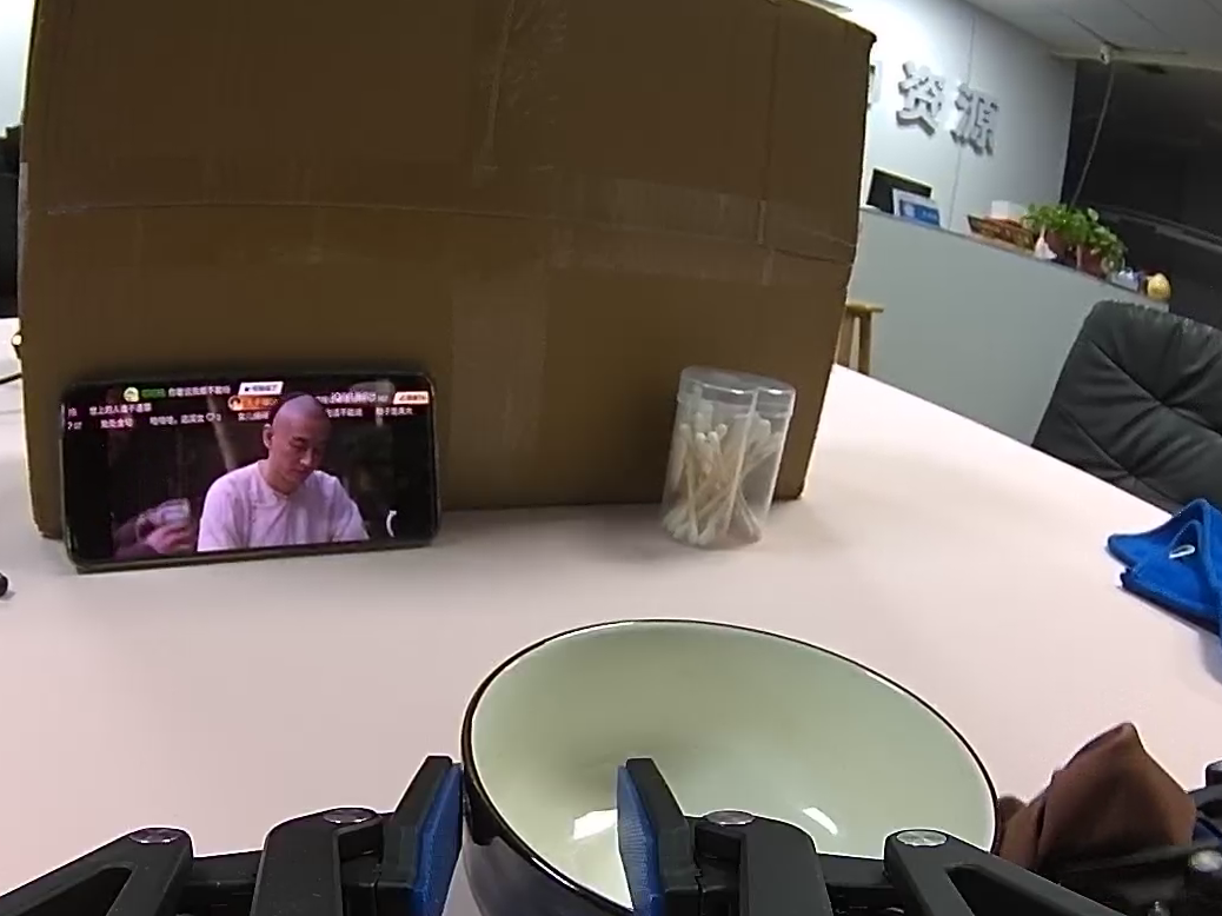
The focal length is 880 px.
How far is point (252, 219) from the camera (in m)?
0.33
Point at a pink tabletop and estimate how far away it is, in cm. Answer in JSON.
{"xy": [75, 717], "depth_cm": 24.0}
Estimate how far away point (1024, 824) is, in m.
0.15
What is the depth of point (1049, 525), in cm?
54.4
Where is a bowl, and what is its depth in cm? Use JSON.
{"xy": [735, 730], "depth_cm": 20.2}
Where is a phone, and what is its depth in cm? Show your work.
Location: (247, 480)
Opposite edges: (243, 370), (255, 555)
Size in pixels = √((255 - 243)² + (555 - 370)²) = 185 px
Physical size ≈ 7.8 cm
Depth = focal length · physical size / size in pixels = 880 · 7.8 / 185 = 37.1 cm
